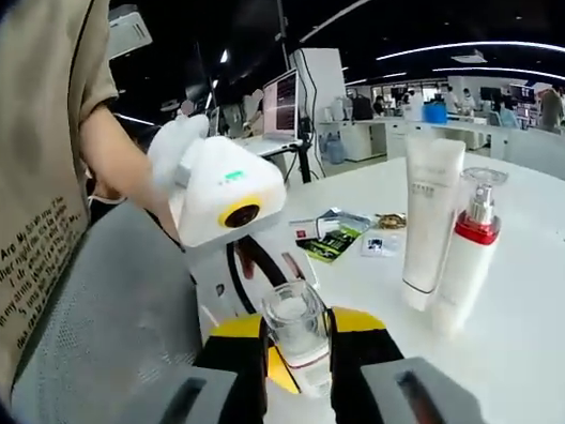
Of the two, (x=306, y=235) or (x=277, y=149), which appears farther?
(x=277, y=149)

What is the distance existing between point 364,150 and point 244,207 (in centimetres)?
375.2

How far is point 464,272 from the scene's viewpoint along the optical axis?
0.132m

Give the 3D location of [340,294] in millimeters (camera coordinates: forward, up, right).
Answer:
(264, -105, 72)

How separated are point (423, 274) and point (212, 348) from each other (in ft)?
0.665

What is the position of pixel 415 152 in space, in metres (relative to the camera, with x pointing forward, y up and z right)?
(0.165, 0.052, 0.114)

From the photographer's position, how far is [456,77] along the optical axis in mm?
3050

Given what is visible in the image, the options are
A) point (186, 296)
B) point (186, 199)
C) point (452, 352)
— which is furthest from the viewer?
point (186, 296)

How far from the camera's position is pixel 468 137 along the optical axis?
2.078 metres

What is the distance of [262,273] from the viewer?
174 mm

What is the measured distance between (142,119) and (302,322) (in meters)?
5.000

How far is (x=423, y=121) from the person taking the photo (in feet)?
7.272

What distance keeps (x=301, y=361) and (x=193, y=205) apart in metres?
0.104

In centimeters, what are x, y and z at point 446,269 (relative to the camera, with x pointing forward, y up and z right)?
(15.3, -5.0, 14.2)

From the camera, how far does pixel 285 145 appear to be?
0.670 m

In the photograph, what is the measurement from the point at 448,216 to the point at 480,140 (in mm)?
3569

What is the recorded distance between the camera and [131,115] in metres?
3.581

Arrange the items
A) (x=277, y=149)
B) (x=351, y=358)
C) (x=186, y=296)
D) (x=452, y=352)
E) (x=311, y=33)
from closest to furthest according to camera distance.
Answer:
1. (x=351, y=358)
2. (x=452, y=352)
3. (x=186, y=296)
4. (x=277, y=149)
5. (x=311, y=33)

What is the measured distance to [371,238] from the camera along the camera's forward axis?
0.360 meters

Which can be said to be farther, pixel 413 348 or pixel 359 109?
pixel 359 109

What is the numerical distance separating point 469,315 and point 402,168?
2.032 ft

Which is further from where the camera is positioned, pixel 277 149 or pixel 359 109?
pixel 359 109

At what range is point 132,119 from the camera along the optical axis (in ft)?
11.880
